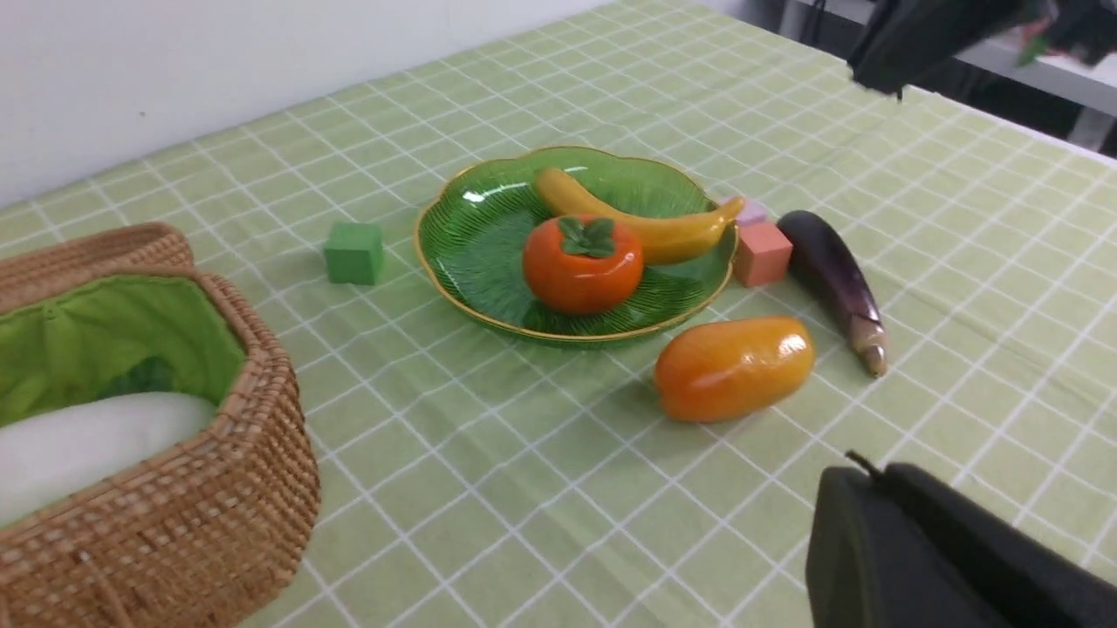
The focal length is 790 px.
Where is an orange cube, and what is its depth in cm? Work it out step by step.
Location: (762, 258)
Edge pixels: (758, 285), (767, 222)
Size in the image = √((767 - 758)² + (285 - 222)²) = 64 px
Actual size ≈ 4.8 cm
Distance from the camera = focal length · actual size / size in the image = 790 · 4.8 / 64 = 59.2 cm
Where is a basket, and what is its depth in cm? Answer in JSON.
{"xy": [164, 550], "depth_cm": 33.1}
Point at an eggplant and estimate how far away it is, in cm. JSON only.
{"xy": [824, 269], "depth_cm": 56.9}
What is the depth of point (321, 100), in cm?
78.2
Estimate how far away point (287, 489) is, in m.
0.38
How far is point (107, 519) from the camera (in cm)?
30.6
